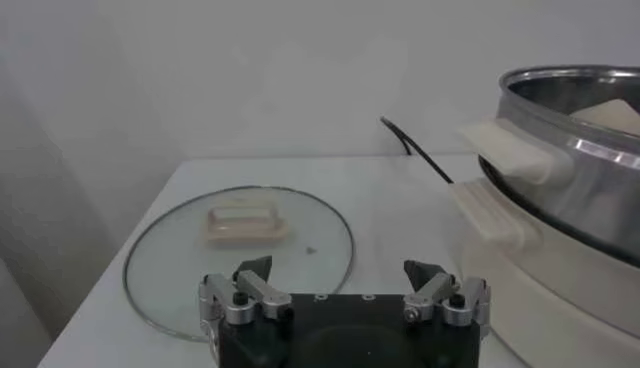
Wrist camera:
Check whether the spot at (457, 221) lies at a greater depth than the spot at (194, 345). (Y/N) Y.
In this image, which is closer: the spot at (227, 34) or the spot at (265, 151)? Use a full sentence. Of the spot at (227, 34) and the spot at (265, 151), the lower depth value goes to the spot at (227, 34).
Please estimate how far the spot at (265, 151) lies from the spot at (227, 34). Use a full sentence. Taking depth into account, the spot at (265, 151) and the spot at (227, 34) are 21.7 centimeters apart.
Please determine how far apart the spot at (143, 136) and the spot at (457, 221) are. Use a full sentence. The distance from the spot at (143, 136) to the spot at (457, 221) is 57.5 centimeters.
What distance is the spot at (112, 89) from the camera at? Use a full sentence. Judging by eye, the spot at (112, 89) is 57.5 centimeters from the camera.
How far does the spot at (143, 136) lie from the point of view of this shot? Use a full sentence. From where the picture was taken, the spot at (143, 136) is about 62.0 centimeters away.
